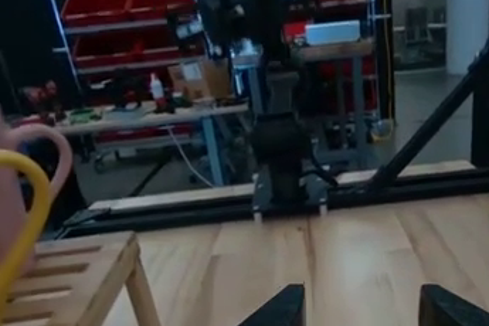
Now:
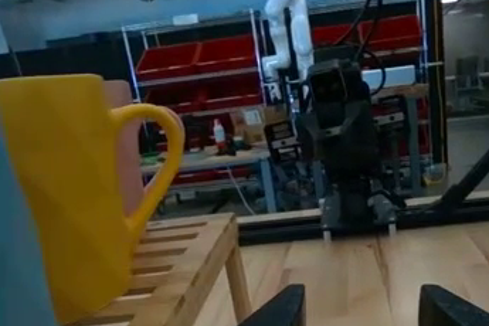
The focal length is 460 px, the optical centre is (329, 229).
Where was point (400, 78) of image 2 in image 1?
[344, 34]
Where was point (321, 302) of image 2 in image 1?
[246, 294]
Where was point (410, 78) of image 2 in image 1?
[354, 35]
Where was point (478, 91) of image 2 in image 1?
[427, 43]
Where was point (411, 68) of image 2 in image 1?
[356, 24]
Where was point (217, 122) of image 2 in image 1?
[154, 77]
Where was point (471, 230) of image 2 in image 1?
[400, 211]
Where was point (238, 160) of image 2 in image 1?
[178, 118]
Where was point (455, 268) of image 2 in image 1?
[381, 254]
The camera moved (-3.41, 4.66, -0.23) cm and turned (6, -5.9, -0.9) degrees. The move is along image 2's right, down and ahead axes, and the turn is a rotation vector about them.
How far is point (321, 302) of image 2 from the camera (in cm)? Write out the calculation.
Match in image 1: (246, 294)
Lens distortion: small
Corrected for the turn = (246, 294) rotated by (-6, 5.9, 0.9) degrees = (292, 342)
Parallax in y = 342 - 302 = 40 px
Pixels from centre = 342 - 229 = 113 px
Depth = (focal length × move down - pixels from centre × move ahead) / parallax = (460 × 4.66 - 113 × (-0.23)) / 40 = (2143.6 - (-25.99)) / 40 = 2169.59 / 40 = 54.2 cm
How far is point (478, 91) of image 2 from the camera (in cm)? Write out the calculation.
Match in image 1: (427, 43)
Lens distortion: small
Corrected for the turn = (427, 43) rotated by (-6, 5.9, 0.9) degrees = (476, 95)
Parallax in y = 95 - 91 = 4 px, too small to triangulate
Depth ≈ 507.0 cm
